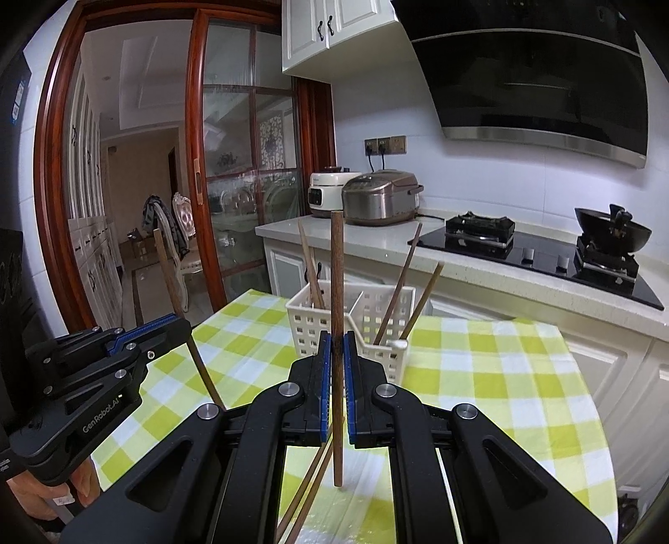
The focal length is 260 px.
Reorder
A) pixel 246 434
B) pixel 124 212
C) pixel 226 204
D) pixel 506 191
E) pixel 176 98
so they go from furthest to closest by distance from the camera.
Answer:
pixel 124 212 → pixel 176 98 → pixel 226 204 → pixel 506 191 → pixel 246 434

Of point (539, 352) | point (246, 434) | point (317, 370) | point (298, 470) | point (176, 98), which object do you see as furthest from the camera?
point (176, 98)

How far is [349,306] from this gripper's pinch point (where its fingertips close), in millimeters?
238

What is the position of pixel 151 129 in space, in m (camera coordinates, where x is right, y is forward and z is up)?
(-3.361, 3.227, 2.691)

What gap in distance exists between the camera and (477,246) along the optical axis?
2.182 feet

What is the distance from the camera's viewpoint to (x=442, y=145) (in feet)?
3.280

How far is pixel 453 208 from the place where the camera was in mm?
1071

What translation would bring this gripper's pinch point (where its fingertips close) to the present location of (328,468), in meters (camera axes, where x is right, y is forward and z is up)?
(-0.010, 0.108, -0.183)

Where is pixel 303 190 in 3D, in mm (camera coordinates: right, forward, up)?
(-204, 1532, 536)

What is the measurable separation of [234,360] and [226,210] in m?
0.996

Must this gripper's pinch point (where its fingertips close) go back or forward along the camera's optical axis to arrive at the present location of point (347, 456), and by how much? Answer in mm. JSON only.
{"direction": "forward", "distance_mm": 122}

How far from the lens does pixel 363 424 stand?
6.9cm

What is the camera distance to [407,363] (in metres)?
0.404

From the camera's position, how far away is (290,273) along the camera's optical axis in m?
1.122

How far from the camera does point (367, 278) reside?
0.807 metres

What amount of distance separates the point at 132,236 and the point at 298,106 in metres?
4.758

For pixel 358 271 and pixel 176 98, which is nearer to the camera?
pixel 358 271

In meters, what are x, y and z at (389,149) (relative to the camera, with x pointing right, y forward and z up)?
(0.272, 1.200, 0.655)

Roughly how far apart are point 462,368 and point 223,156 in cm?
131.9

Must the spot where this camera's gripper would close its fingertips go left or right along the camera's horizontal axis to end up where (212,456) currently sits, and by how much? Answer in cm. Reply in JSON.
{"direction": "left", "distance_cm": 3.4}

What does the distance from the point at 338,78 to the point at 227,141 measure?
747 mm

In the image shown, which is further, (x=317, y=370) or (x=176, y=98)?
(x=176, y=98)

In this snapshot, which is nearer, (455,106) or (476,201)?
(455,106)

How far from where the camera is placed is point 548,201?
743mm

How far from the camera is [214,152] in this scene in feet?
3.515

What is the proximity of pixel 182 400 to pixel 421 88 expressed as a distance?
141.6 centimetres

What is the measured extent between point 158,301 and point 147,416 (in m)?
2.742
